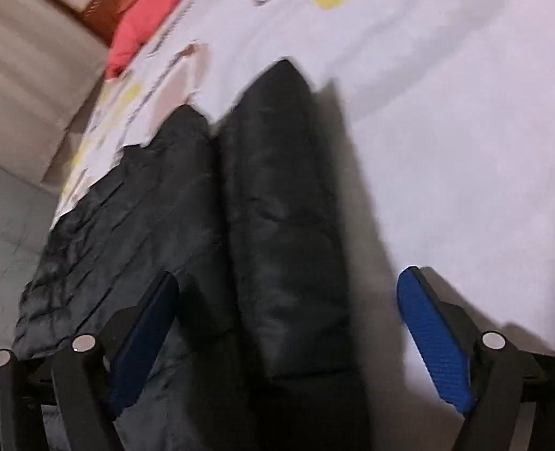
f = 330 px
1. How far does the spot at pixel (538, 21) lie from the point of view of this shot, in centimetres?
The spot at pixel (538, 21) sits about 8.9 centimetres away.
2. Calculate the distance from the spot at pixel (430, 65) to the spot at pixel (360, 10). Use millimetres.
Just about 90 millimetres.
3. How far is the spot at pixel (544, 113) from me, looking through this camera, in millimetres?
I'd estimate 85 millimetres.
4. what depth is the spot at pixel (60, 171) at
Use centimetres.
About 219.7 centimetres from the camera.
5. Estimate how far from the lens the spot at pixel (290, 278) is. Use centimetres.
Around 11.0 centimetres.
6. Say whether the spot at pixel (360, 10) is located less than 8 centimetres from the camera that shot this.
No
